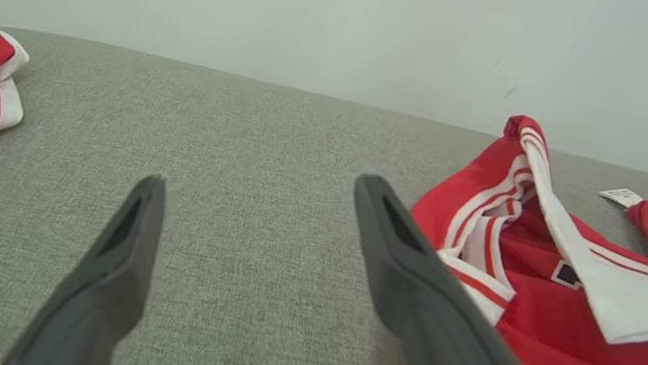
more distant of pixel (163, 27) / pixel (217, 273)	pixel (163, 27)
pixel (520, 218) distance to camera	27.2 centimeters
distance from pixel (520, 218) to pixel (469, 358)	21.9 centimeters
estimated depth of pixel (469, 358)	7.0 centimeters
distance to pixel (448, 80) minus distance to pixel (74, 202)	37.8 centimeters
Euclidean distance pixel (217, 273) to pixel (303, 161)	11.0 centimeters
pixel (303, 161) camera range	29.7 centimeters
